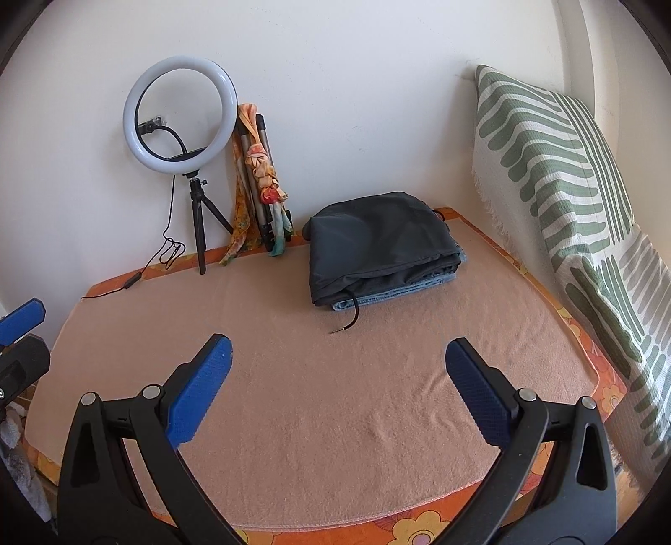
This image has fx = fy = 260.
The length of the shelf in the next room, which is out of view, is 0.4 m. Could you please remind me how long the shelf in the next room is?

The shelf in the next room is 0.4 m long.

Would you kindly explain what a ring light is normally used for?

It is normally used to give even lighting for photos or videos.

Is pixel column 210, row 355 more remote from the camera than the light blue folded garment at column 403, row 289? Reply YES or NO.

NO

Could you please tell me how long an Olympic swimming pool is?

An Olympic swimming pool is 50 metres long.

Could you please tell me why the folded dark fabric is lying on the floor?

The folded dark fabric is not on the floor; it is lying on the table.

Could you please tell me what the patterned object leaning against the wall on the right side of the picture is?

A cushion or pillow

